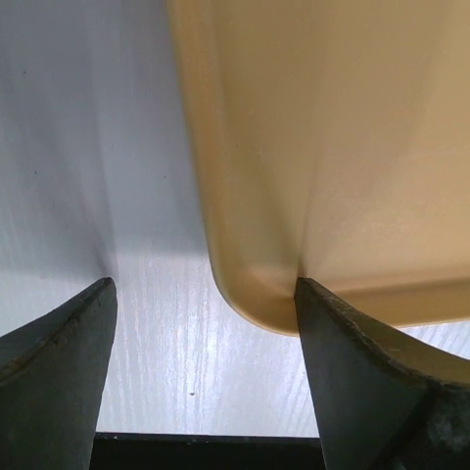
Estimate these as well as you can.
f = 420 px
Operator: To get my fingers lined up with the tan board near [404, 122], which way and how far do I move sideways, in centimeters? Roughly is fine.
Robot: Right: 6 centimeters.
Operator: how far do the fingers have to go forward to get to the tan board near [404, 122]
(in centimeters) Roughly is fine.
Robot: 2 centimeters.
